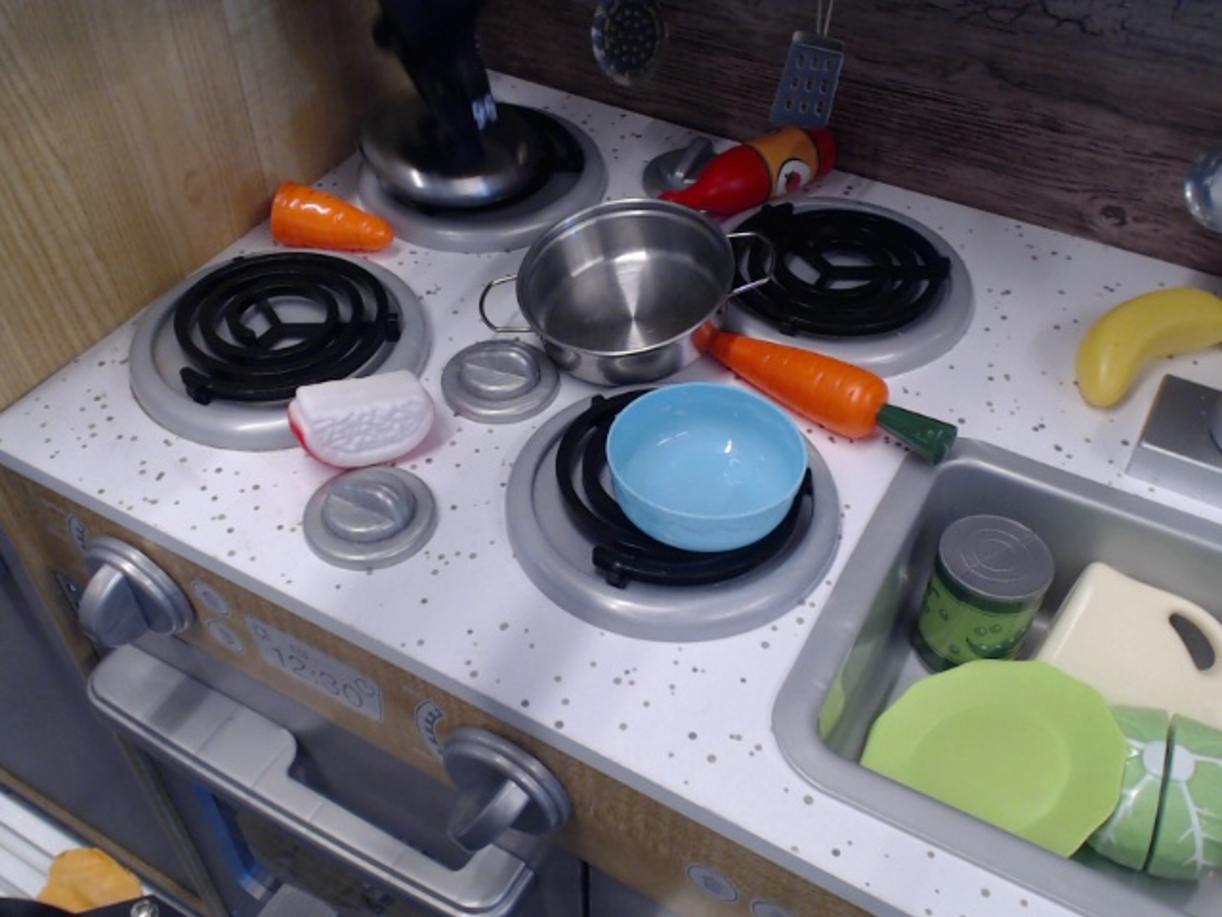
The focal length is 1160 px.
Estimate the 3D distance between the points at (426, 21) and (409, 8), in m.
0.011
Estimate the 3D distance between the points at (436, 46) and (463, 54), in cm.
1.4
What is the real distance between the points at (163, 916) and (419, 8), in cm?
38.0
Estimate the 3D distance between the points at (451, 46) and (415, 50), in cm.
6.0
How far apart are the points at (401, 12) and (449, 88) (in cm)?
4.1
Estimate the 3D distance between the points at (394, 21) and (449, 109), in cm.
4.6
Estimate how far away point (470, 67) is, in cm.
49.2
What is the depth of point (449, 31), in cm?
50.2
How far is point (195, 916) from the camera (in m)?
0.267
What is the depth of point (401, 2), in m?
0.493
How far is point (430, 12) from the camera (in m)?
0.506
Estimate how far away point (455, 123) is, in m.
0.551
